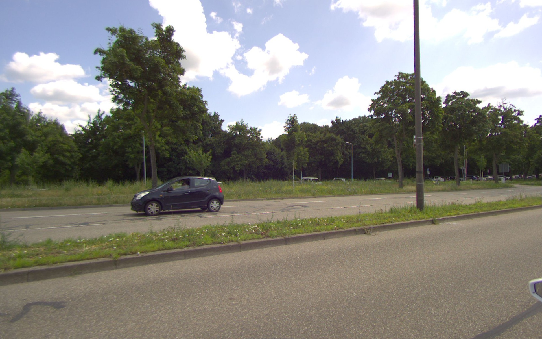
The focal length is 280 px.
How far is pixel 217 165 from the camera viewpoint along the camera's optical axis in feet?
136

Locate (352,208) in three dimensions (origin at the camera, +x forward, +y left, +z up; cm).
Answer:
(1178, -335, -152)

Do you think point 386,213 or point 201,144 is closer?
point 386,213

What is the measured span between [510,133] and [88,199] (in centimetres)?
4976

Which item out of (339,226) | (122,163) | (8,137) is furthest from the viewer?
(122,163)

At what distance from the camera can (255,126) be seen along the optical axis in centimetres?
4025

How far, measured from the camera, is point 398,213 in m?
8.45

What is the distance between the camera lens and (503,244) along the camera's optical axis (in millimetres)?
5954

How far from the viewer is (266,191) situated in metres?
20.4

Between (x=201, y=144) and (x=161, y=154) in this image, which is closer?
(x=161, y=154)

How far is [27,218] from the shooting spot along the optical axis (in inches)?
383

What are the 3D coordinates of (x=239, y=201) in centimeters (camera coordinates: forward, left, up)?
(1210, 146, -127)

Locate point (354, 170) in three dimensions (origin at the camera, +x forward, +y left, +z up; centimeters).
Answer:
(6290, -1839, 31)

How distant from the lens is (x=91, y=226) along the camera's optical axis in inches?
310

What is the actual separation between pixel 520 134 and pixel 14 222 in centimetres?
5366

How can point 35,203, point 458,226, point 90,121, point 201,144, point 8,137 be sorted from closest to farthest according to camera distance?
point 458,226
point 35,203
point 8,137
point 90,121
point 201,144

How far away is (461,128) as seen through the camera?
3439cm

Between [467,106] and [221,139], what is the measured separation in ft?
104

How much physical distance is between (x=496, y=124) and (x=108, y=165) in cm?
5573

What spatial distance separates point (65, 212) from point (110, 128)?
79.7ft

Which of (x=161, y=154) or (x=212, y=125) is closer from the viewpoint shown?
(x=161, y=154)

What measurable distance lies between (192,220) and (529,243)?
8.62 meters

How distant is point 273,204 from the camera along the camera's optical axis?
13.8 metres
